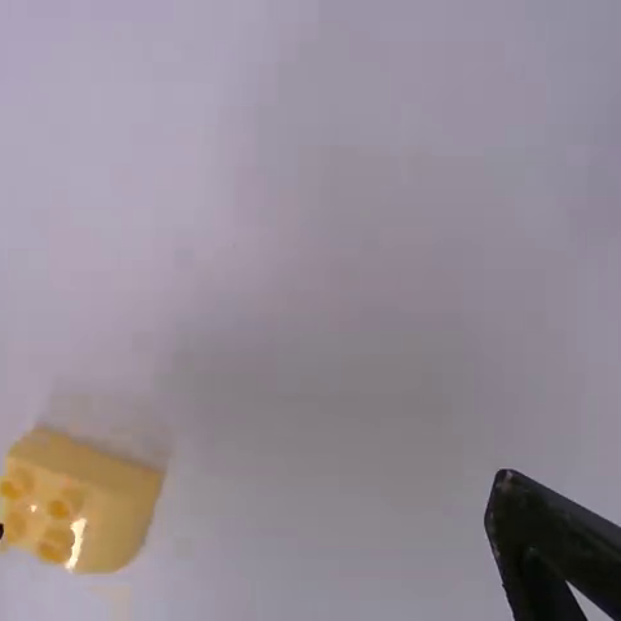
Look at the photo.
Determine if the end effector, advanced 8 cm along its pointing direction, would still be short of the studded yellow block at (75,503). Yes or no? No.
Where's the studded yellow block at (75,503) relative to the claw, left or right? Left for the studded yellow block at (75,503).
